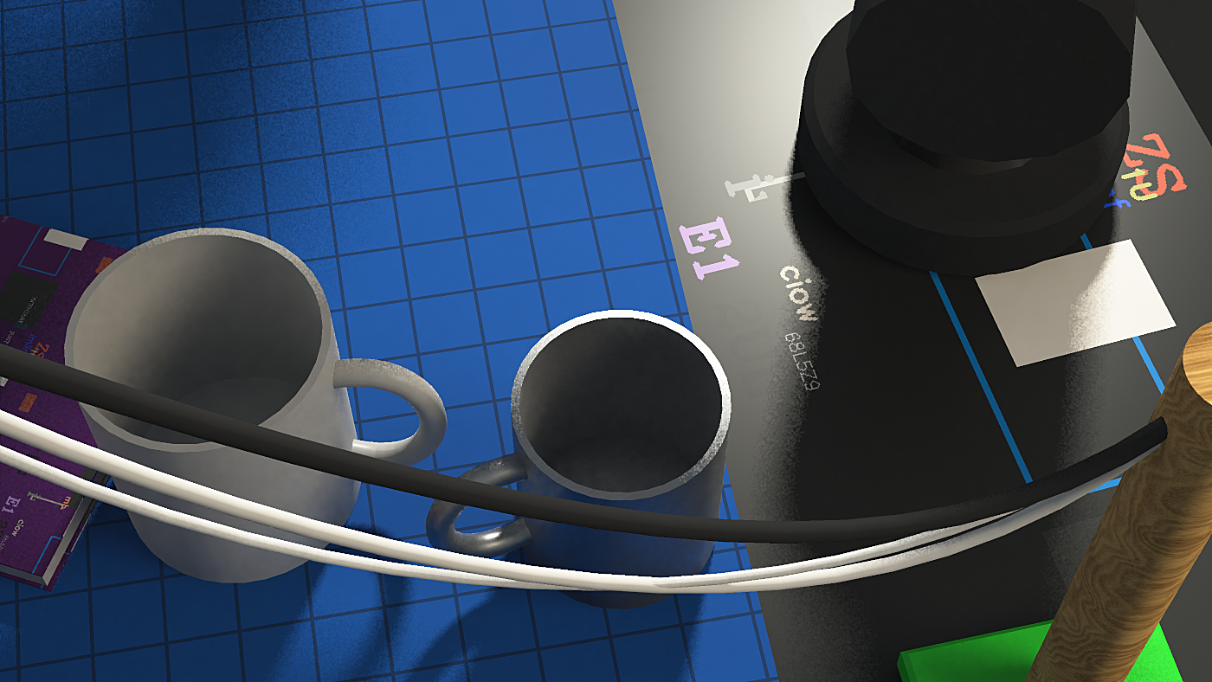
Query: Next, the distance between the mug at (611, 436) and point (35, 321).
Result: Approximately 232 millimetres
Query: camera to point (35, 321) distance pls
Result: Approximately 769 millimetres
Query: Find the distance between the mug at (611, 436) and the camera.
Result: Approximately 753 millimetres
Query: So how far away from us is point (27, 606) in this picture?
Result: Approximately 719 millimetres
